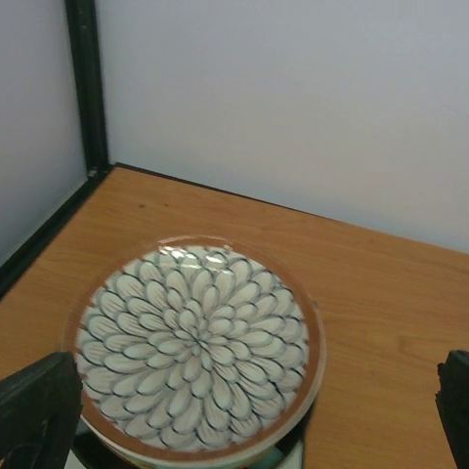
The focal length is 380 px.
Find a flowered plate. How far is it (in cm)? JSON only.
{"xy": [194, 339], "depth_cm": 32.7}
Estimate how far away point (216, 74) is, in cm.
49.8
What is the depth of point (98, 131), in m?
0.569
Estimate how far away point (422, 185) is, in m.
0.537
